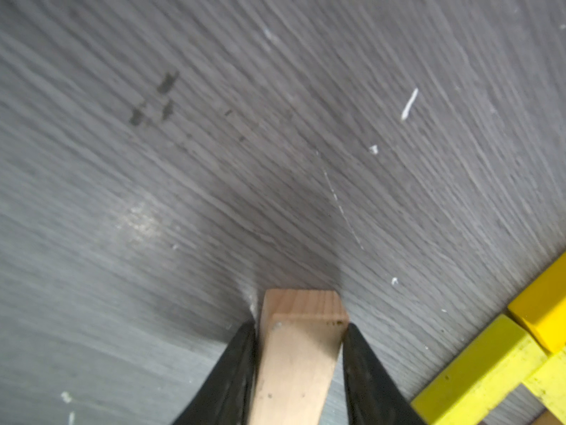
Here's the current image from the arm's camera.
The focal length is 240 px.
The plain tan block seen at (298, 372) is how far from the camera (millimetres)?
87 millimetres from the camera.
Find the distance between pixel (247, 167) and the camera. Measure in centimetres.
About 7.6 centimetres.
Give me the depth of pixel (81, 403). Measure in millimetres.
94 millimetres.
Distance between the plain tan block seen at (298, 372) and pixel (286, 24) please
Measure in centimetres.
About 10.5 centimetres.
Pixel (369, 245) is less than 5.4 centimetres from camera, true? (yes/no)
No.
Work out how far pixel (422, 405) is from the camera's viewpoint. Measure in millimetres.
Pixel (422, 405) sits about 127 millimetres away.
